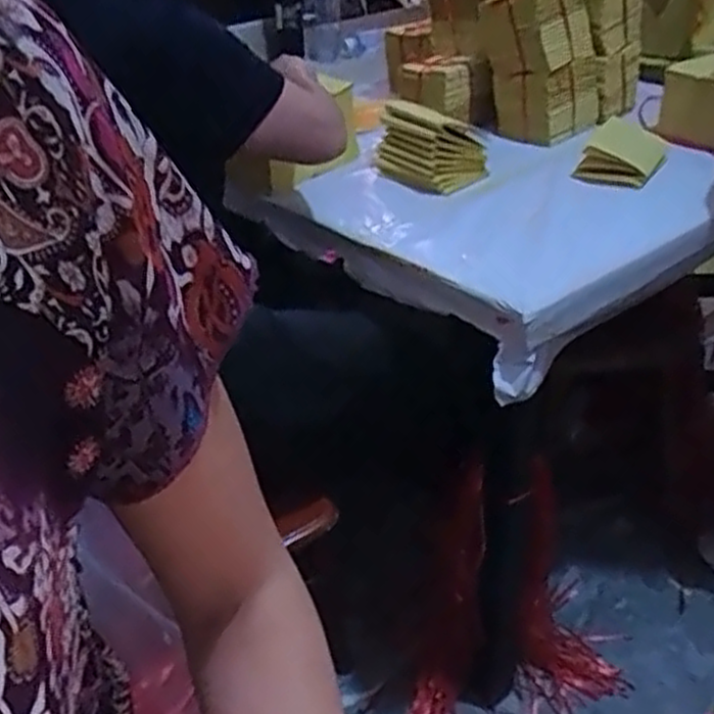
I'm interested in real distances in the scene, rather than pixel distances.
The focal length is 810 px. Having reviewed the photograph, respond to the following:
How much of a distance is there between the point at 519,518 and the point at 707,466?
661 mm

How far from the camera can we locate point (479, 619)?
1.319 m

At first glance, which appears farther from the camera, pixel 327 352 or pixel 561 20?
pixel 561 20

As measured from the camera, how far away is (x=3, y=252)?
0.728 ft

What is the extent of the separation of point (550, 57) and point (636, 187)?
0.321 m

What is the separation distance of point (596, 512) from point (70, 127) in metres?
1.774

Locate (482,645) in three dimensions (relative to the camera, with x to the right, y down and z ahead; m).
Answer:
(0.207, 0.476, 1.326)

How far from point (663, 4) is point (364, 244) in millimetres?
1245

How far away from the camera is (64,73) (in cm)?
23.4

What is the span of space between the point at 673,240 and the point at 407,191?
43.4 cm

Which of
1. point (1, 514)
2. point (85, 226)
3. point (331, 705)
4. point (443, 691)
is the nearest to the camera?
point (1, 514)

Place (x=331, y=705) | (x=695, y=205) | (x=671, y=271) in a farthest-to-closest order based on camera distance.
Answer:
1. (x=695, y=205)
2. (x=671, y=271)
3. (x=331, y=705)

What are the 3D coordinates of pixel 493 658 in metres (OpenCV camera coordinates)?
(0.225, 0.496, 1.322)

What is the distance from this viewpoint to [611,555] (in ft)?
5.905

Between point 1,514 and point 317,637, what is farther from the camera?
point 317,637

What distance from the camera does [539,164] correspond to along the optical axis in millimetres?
1390

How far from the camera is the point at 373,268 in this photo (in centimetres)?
119.4

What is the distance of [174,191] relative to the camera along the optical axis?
288 mm

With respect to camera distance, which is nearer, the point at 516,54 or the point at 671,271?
the point at 671,271

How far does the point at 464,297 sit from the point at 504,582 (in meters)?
0.487

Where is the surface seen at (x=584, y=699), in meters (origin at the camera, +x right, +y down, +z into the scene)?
(0.418, 0.627, 1.470)

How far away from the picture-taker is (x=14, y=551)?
21.9 cm

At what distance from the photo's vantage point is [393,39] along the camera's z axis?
1790 mm
